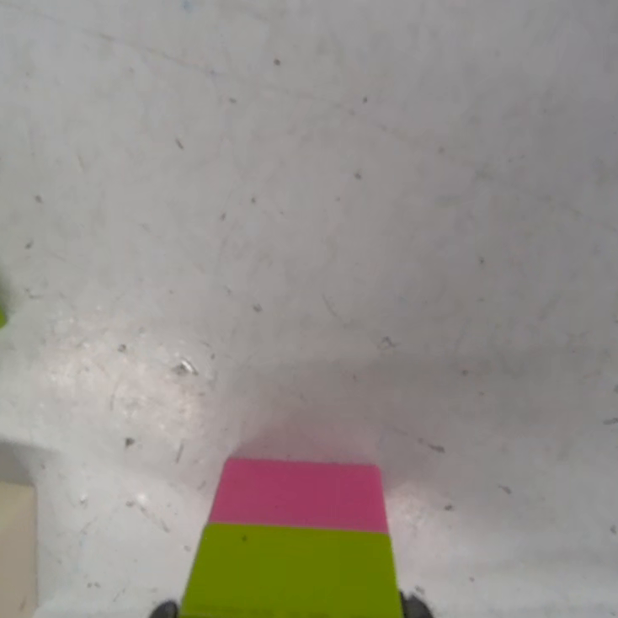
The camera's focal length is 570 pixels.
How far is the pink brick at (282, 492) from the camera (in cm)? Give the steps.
Real size ≈ 3.0 cm
Edge pixels: (217, 489), (384, 499)
Apparent size = √((384 − 217)² + (499 − 489)²) = 167 px
Distance from the camera = focal length × real size / apparent size = 570 × 3.0 / 167 = 10.2 cm
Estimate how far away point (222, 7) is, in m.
0.092
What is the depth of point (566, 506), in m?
0.113
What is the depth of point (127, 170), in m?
0.100
